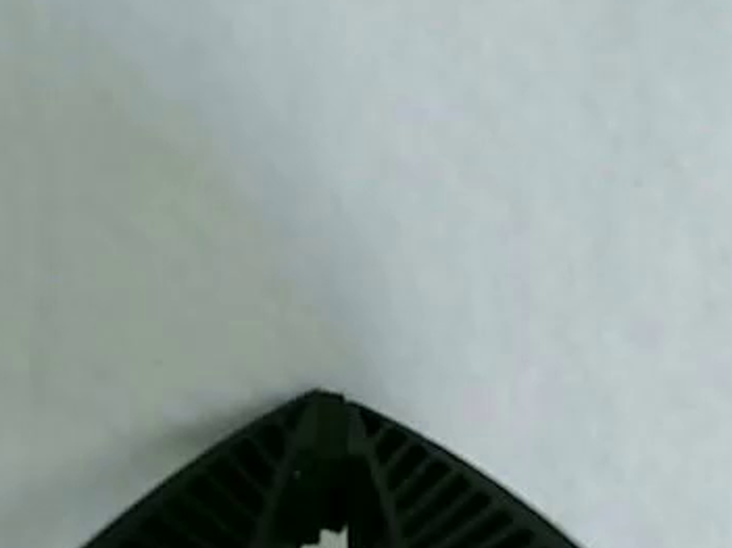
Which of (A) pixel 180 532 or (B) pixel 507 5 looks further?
(B) pixel 507 5

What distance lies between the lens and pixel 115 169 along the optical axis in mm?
121

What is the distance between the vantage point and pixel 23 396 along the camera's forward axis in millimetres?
126

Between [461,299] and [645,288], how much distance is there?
0.025 meters

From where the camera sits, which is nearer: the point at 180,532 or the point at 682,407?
the point at 180,532

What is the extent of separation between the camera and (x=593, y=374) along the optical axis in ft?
0.415

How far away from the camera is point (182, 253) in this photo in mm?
123

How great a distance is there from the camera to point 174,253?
0.123m

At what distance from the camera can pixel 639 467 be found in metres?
0.129

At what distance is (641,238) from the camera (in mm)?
124

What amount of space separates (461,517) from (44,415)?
2.33 inches

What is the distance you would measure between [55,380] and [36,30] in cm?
4.5

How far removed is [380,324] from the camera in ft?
0.411

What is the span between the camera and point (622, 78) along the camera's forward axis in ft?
0.395

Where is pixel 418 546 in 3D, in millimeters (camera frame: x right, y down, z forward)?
(5, 28, 97)

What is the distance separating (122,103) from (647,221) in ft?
0.228

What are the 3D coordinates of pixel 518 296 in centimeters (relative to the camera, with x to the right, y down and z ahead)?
(2.0, 0.3, 12.5)

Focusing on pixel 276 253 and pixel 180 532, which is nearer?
pixel 180 532

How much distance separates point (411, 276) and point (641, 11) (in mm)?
44

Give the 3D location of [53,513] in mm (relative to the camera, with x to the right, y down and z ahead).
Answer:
(-42, 33, 129)
